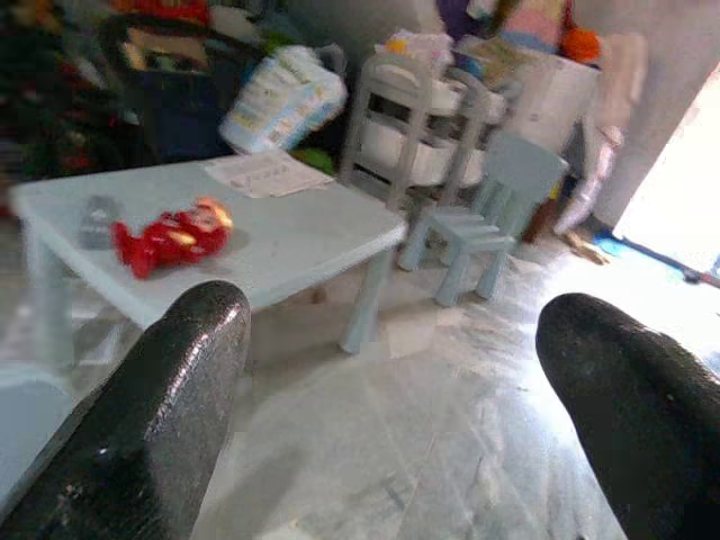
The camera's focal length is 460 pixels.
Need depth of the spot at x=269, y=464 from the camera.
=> Roughly 995mm.
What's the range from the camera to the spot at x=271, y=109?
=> Roughly 1375mm.
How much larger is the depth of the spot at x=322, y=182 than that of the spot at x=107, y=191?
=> Roughly 310mm.
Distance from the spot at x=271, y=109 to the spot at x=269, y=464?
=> Roughly 985mm.
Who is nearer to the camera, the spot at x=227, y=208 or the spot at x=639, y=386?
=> The spot at x=639, y=386.
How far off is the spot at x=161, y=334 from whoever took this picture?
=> Roughly 75mm.
